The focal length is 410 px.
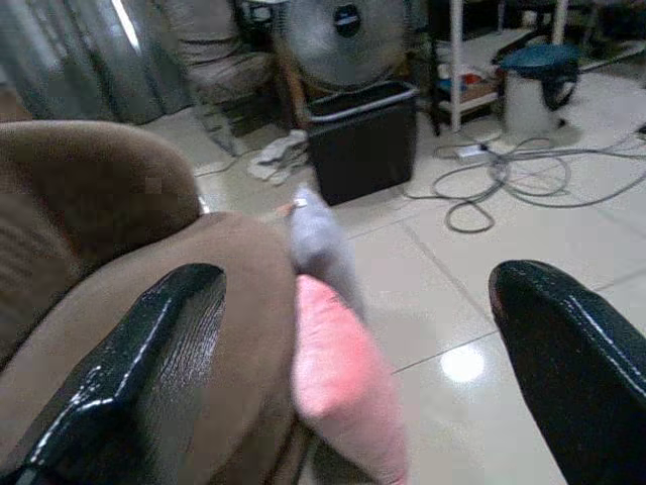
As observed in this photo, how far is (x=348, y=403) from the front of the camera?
588 millimetres

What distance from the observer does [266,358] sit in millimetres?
641

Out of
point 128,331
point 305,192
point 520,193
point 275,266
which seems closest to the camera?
point 128,331

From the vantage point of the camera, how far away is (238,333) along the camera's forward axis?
2.175 ft

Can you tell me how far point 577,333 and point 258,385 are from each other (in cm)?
59.4

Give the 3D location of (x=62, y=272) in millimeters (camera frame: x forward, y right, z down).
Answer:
(879, -561, 66)

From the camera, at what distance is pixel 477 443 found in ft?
2.645

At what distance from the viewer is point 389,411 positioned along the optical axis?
710 mm

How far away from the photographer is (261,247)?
2.777 feet

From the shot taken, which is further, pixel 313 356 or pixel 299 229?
pixel 299 229

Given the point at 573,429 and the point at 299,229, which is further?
the point at 299,229

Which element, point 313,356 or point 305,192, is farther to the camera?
point 305,192

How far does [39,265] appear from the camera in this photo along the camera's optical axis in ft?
2.773

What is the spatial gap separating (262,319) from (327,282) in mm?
195

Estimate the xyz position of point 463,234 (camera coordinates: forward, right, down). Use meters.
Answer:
(1.286, 0.435, -0.021)

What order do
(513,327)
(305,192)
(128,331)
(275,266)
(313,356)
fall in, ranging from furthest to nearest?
(305,192), (275,266), (313,356), (513,327), (128,331)

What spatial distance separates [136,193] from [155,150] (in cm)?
10.6

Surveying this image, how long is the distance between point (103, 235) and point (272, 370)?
0.549 metres

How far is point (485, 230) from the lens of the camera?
4.213ft

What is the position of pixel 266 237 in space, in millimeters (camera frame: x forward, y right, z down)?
(885, -124, -8)

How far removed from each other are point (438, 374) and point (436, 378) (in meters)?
0.011

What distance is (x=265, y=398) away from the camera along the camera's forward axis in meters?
0.611

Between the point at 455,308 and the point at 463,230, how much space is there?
1.084 ft
